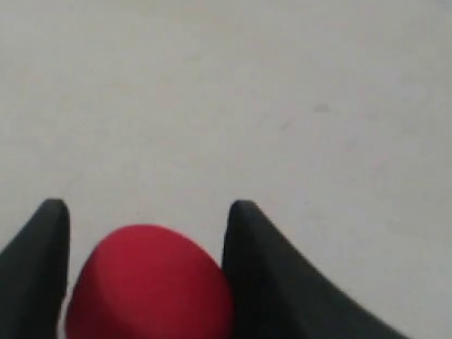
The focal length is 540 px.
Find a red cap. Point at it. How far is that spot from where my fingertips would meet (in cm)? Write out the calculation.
Where the fingertips would meet: pixel (152, 240), depth: about 12.0 cm
Red cap: pixel (147, 299), depth: about 9.8 cm
Ahead = object depth - fingertip depth = 9.8 - 12.0 = -2.2 cm
Right of the fingertips: about -0.1 cm
Down from the fingertips: about 0.5 cm
Total distance = sqrt(ahead^2 + right^2 + down^2) = sqrt((-2.2)^2 + (-0.1)^2 + 0.5^2) = 2.3 cm
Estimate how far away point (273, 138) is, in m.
0.342
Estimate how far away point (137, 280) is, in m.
0.100
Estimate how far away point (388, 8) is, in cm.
38.1
